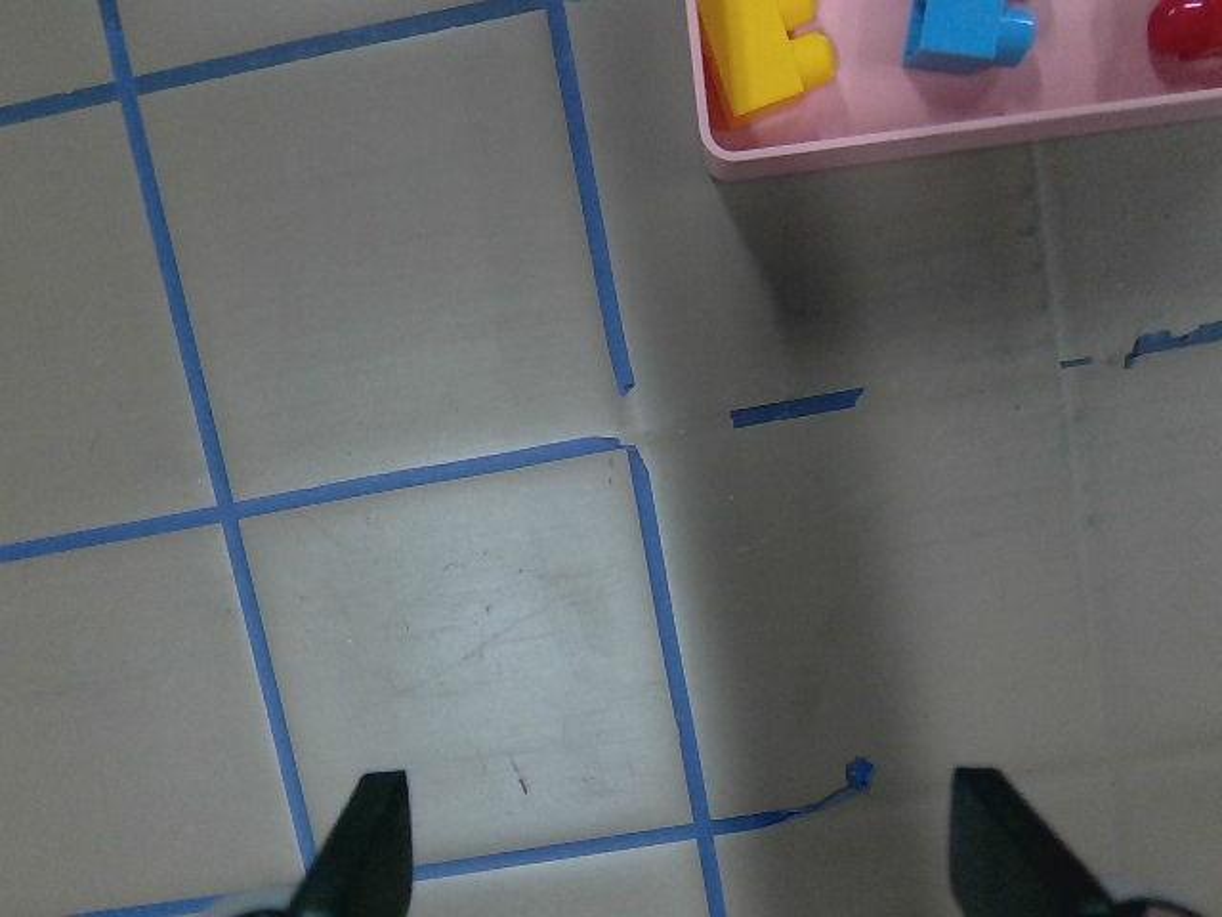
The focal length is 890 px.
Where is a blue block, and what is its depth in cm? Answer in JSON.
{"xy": [957, 37], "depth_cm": 43.0}
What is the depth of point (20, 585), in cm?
52.4
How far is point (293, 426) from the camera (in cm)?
50.6
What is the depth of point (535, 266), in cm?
48.9
